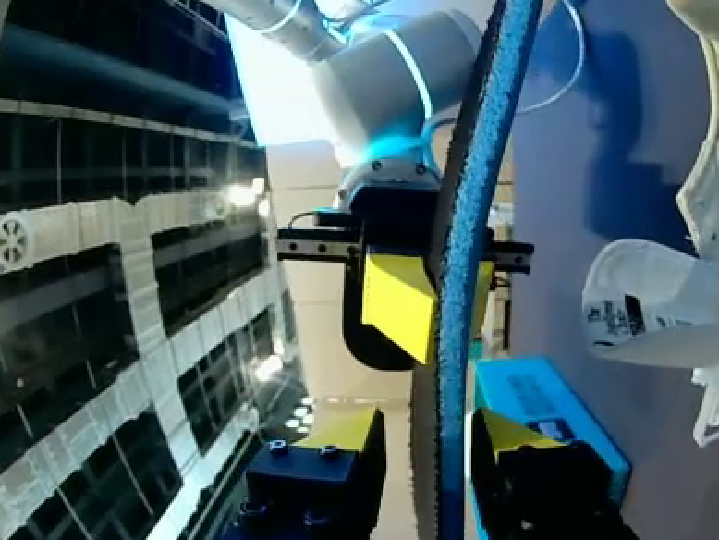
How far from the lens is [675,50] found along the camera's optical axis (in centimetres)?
22.0

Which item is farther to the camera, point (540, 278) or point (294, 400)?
point (294, 400)

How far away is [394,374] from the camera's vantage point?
9.215 ft

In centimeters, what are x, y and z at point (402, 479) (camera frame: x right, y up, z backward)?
(22.3, -134.3, -224.0)

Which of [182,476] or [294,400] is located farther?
[294,400]

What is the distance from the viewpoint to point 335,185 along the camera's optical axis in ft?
7.488

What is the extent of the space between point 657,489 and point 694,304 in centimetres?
28.8

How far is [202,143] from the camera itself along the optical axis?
5.095 m

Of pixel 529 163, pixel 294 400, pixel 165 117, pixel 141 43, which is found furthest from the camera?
pixel 294 400

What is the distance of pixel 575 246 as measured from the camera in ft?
1.698

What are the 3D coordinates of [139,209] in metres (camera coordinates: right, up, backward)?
(-2.668, 0.679, -4.121)

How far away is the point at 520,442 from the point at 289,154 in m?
2.316

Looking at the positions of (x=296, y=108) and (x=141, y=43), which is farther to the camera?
(x=141, y=43)

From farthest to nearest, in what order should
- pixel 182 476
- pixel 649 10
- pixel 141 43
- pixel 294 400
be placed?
1. pixel 294 400
2. pixel 182 476
3. pixel 141 43
4. pixel 649 10

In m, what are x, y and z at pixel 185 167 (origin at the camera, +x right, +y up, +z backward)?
(-2.426, 1.355, -4.866)

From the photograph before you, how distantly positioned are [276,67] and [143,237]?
11.468 feet

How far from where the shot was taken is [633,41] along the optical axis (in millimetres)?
288

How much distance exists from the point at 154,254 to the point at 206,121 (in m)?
2.039

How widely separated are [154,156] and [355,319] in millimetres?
5047

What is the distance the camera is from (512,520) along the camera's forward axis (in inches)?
2.43

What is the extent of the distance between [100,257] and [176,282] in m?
1.298

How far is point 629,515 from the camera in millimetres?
298

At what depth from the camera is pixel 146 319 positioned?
431.8 cm
